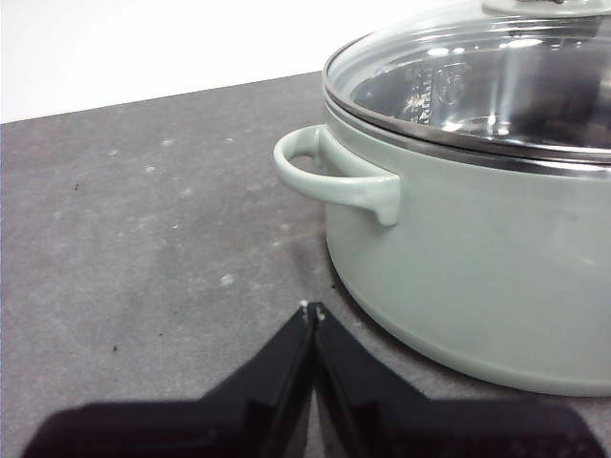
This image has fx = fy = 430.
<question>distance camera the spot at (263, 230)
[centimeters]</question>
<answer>37.5 centimeters</answer>
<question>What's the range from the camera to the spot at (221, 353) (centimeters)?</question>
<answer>27.0 centimeters</answer>
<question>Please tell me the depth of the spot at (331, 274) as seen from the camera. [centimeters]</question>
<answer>32.0 centimeters</answer>
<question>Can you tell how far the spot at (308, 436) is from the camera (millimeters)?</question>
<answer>219 millimeters</answer>
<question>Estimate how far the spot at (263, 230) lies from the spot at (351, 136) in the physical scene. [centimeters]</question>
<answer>18.8 centimeters</answer>
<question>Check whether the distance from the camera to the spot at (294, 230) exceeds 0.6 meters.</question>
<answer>no</answer>
